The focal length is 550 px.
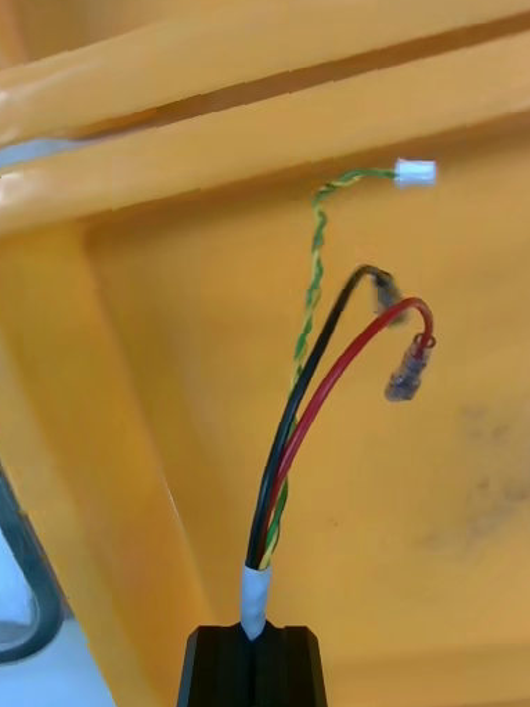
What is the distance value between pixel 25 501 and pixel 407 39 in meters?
0.155

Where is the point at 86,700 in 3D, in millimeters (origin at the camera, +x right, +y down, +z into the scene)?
(-97, 190, 286)

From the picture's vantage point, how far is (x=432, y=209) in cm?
18.9

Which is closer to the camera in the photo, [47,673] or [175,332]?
[175,332]

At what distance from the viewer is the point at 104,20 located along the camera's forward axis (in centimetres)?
17.4

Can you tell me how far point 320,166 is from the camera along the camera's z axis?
0.179 m

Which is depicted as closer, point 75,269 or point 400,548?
point 75,269

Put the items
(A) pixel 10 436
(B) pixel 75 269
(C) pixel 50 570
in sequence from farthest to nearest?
(C) pixel 50 570 → (B) pixel 75 269 → (A) pixel 10 436

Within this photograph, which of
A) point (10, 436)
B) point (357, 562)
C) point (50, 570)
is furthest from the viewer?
point (357, 562)

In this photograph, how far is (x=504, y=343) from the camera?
0.203 m

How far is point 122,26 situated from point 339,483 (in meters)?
0.182

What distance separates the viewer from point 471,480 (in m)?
0.222

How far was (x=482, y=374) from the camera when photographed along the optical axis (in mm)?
208

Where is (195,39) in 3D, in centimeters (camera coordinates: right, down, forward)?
(-1.5, -6.7, 11.8)

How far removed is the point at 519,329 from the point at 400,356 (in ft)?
0.143

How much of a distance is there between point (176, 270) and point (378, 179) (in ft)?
0.253

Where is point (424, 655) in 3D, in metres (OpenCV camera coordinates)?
(0.077, 0.145, 0.256)

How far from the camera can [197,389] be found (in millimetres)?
215

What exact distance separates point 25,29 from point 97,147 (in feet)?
0.280

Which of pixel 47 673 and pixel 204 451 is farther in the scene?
pixel 47 673

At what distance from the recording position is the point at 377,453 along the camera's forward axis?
0.221 meters

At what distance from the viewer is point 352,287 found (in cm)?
19.5

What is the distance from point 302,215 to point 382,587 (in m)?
0.167
